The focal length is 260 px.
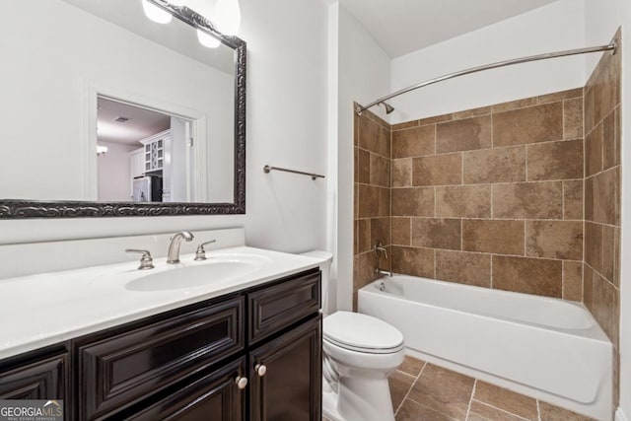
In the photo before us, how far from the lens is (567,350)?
1.44 m

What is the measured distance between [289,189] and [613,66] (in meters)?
1.85

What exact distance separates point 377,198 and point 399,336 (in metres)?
1.33

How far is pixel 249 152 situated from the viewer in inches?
56.7

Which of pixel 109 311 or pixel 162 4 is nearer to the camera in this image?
pixel 109 311

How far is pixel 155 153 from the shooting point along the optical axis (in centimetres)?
111

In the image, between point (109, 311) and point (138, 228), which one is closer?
point (109, 311)

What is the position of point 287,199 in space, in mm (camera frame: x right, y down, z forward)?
(-177, -68, 1664)

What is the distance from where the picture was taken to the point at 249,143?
4.73ft

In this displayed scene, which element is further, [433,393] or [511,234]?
[511,234]

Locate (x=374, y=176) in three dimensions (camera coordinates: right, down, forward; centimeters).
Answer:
(53, -30, 238)

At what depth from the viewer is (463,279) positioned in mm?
2314

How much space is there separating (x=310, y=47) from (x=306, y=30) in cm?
11

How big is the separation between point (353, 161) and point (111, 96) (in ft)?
5.10

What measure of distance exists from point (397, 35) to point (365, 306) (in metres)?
2.36

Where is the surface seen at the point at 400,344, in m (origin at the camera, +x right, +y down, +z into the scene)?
(0.42, 0.66, 1.29)

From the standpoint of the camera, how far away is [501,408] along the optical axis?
1.46 metres

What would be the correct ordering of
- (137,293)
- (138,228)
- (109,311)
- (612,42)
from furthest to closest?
(612,42) → (138,228) → (137,293) → (109,311)

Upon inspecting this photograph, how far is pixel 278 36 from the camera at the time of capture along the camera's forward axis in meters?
1.60

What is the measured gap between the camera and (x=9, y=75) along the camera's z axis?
2.56ft

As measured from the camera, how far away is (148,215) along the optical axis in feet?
3.44

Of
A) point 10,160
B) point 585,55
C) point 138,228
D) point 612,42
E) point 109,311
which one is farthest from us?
point 585,55

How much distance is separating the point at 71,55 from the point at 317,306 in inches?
48.5
